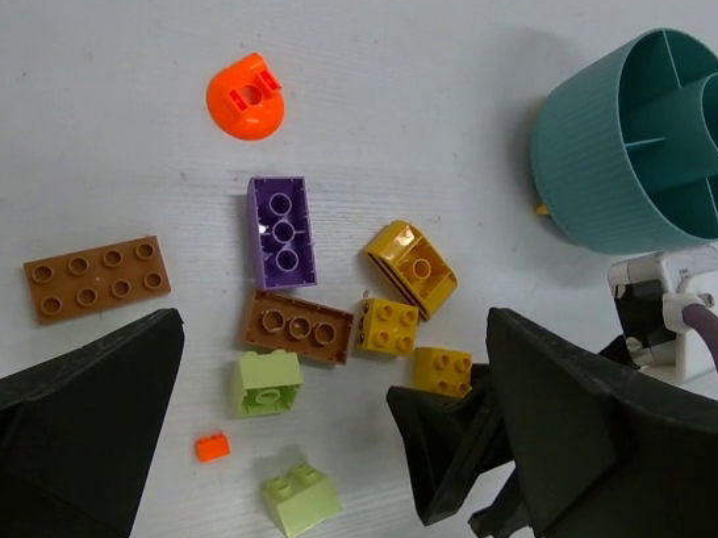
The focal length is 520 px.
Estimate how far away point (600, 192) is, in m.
0.337
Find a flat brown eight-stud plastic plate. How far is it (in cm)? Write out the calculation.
Position in the image: (96, 278)
Opposite edges: (90, 249), (104, 309)
Apparent size = √((104 − 90)² + (309 − 249)²) = 62 px
True size ≈ 3.1 cm
Depth = focal length × true size ÷ apparent size = 520 × 3.1 ÷ 62 = 26.0 cm
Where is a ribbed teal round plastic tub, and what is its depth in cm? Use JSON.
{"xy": [591, 165], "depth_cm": 33.5}
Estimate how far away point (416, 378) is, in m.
0.335
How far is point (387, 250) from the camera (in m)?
0.319
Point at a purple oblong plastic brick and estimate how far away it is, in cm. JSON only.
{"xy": [282, 230], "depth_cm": 29.9}
